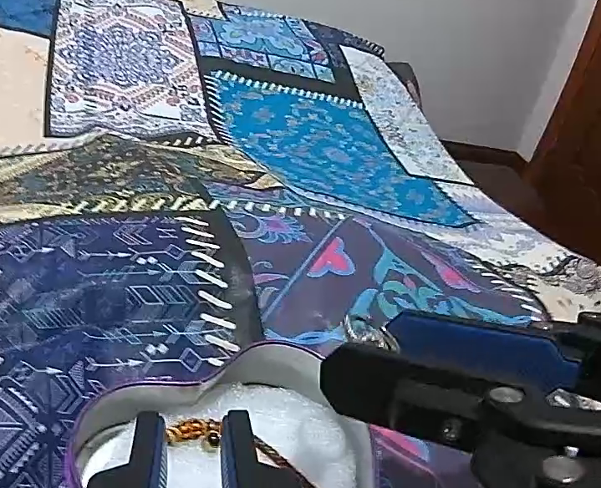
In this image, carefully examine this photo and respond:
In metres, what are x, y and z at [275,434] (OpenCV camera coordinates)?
(-0.007, 0.064, 0.167)

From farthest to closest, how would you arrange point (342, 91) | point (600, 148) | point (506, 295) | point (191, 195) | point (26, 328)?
point (600, 148), point (342, 91), point (506, 295), point (191, 195), point (26, 328)

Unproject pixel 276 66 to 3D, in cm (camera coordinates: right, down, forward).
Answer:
(-2.4, -22.7, 63.1)

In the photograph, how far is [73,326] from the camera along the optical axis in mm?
185

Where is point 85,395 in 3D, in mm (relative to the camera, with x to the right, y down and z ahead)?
(-76, 54, 167)

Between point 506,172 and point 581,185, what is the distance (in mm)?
381

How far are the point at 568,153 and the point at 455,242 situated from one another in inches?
74.30

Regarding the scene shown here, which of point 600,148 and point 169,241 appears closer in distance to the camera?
point 169,241

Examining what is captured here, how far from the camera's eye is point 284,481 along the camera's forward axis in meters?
0.09

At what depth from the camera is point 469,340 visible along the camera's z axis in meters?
0.14

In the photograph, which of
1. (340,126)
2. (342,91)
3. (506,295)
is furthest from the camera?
(342,91)

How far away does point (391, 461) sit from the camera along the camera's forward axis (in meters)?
0.20

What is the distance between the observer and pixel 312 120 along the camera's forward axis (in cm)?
59.6

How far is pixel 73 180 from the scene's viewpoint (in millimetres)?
303

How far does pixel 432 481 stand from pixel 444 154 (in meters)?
0.56

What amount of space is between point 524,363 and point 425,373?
0.04 metres

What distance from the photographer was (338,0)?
4.760 ft

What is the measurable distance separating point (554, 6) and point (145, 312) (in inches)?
85.93

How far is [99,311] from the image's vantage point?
0.19m

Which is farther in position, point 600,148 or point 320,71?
point 600,148

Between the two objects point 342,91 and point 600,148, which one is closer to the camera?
point 342,91

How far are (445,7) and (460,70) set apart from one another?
280mm

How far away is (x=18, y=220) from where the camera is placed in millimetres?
221
